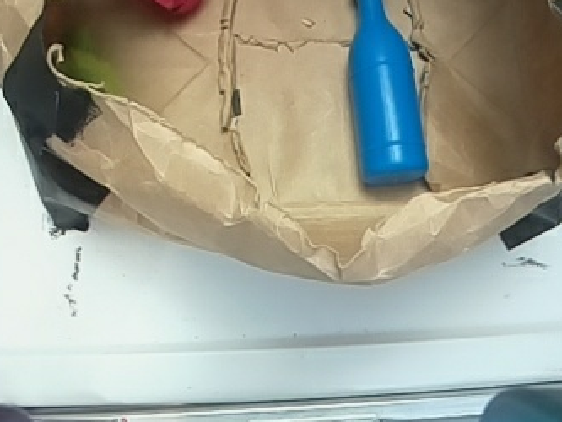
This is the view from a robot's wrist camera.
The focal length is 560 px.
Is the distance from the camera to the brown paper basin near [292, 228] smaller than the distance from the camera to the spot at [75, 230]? yep
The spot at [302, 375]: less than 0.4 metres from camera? yep
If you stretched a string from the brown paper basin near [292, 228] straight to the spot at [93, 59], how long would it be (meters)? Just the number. 0.168
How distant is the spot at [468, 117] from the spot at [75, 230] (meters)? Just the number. 0.219
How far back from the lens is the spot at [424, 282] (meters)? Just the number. 0.295
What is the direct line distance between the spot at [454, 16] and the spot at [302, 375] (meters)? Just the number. 0.212
